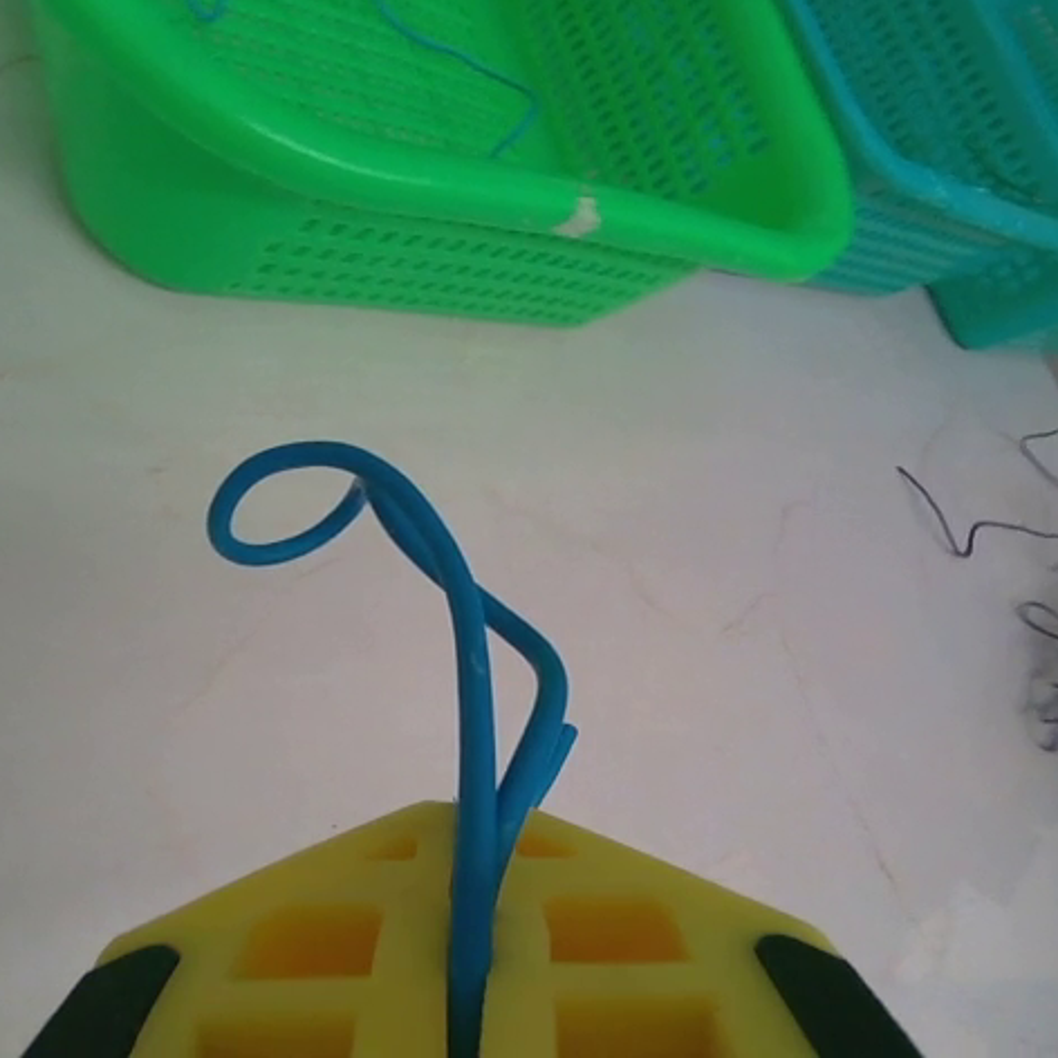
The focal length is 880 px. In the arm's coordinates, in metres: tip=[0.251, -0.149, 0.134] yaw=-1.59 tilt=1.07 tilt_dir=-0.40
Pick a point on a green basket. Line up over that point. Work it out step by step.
Green basket: pixel (411, 263)
Going straight down, the gripper lands at: (137, 921)
Gap right in the image ≈ 0.030 m
Gap up in the image ≈ 0.159 m
Image right, in the arm's axes = (cos(yaw), sin(yaw)) = (cos(-1.59), sin(-1.59)) = (-0.019, -1.000)
Image up, in the arm's axes = (-sin(yaw), cos(yaw)) = (1.000, -0.019)
Move = gap right × image right + gap up × image up = 0.030 × (-0.019, -1.000) + 0.159 × (1.000, -0.019) = (0.158, -0.033) m
Goal = tip + move = (0.251, -0.149) + (0.158, -0.033) = (0.409, -0.182) m
Length of the move = √(0.158² + (-0.033)²) = 0.161 m
Lined up before the move (within 0.02 m)? 0.161 ≥ 0.02, so no
